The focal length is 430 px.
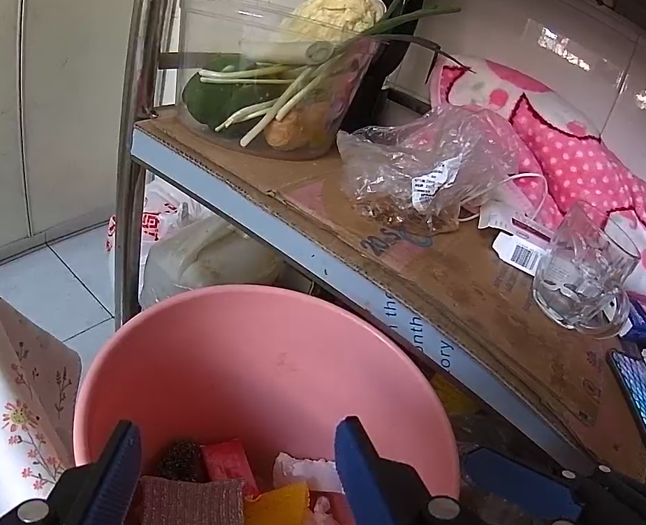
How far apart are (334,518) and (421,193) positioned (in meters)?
0.279

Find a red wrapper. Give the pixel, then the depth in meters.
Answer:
[228, 460], 0.366 meters

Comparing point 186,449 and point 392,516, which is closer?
point 392,516

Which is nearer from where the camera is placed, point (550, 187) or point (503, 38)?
point (550, 187)

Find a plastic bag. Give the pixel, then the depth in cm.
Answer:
[427,174], 33.5 cm

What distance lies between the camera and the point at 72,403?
0.301m

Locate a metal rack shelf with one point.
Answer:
[420, 264]

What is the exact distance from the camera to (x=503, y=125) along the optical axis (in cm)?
31.3

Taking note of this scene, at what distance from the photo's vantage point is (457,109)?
1.127ft

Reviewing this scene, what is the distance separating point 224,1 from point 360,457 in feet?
1.289

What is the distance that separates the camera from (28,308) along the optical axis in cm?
78.7

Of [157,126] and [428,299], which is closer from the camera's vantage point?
[428,299]

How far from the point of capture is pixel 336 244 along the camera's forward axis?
0.353 metres

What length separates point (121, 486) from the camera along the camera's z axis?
0.081 m

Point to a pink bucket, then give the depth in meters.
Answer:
(273,348), 0.332 meters

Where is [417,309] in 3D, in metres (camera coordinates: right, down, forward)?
(0.072, 0.034, 0.318)

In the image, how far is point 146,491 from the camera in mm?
287

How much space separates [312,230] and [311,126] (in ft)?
0.439

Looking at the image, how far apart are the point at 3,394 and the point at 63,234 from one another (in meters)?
0.947

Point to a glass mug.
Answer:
(584, 278)

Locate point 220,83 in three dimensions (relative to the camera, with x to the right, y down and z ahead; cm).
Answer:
(-9.3, -17.9, 39.1)

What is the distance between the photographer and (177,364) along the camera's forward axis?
0.292 meters
